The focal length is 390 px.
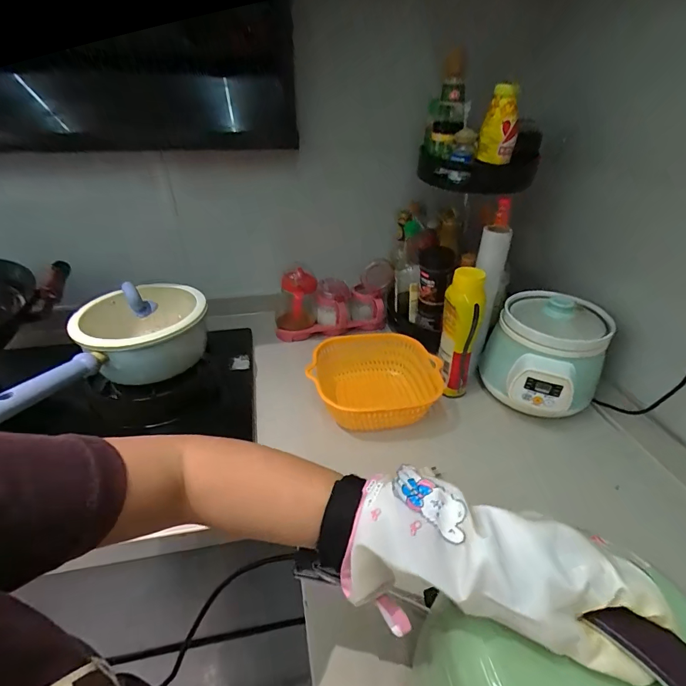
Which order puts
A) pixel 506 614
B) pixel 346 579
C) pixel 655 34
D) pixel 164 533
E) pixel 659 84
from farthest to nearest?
pixel 659 84
pixel 655 34
pixel 164 533
pixel 346 579
pixel 506 614

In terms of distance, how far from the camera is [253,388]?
830 mm

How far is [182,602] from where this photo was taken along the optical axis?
0.63m

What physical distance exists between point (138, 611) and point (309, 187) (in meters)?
0.94

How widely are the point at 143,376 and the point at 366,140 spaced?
677mm

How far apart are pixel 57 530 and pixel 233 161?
0.69 meters

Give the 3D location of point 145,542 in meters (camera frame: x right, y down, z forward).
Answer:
(-0.267, 0.270, 0.528)

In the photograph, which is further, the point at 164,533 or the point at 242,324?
the point at 242,324

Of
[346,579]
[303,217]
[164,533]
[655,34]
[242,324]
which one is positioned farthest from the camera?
[303,217]

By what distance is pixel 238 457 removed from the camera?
0.30m

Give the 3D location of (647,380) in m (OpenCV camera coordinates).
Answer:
(0.777, 0.095, 0.997)

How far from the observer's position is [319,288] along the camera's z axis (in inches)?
36.20

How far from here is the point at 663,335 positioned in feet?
3.10

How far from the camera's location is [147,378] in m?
0.67

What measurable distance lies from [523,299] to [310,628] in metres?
0.64

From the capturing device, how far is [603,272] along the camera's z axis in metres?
0.94

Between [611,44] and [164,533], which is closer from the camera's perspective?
[164,533]

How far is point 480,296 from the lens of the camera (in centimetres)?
68.6

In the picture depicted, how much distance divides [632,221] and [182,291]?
961mm

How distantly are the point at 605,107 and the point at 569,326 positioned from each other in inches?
16.79

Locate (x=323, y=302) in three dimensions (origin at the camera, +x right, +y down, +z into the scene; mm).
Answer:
(-47, -98, 939)

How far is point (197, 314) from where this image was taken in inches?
25.28
